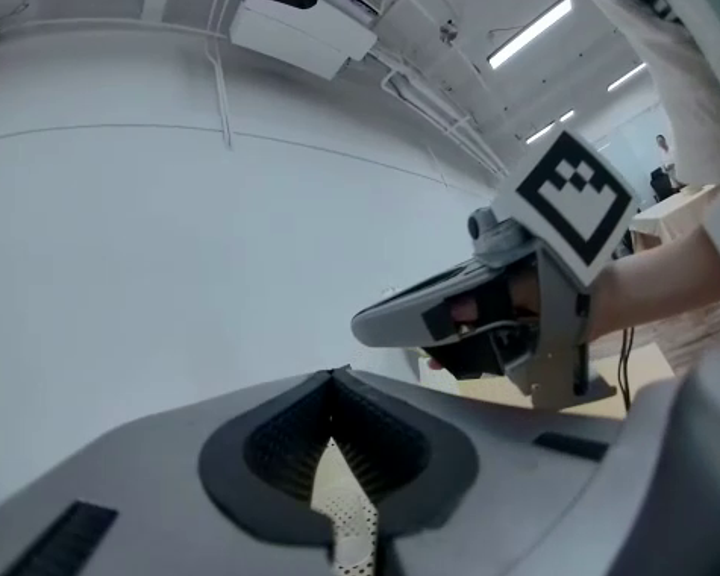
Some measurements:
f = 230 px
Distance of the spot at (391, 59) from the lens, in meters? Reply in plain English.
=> The distance from the camera to the spot at (391, 59) is 1.30 m.
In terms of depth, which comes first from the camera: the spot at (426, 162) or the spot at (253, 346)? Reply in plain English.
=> Of the spot at (426, 162) and the spot at (253, 346), the camera is closer to the spot at (253, 346).
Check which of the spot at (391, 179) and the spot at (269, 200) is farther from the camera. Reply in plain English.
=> Out of the spot at (391, 179) and the spot at (269, 200), the one further from the camera is the spot at (391, 179).
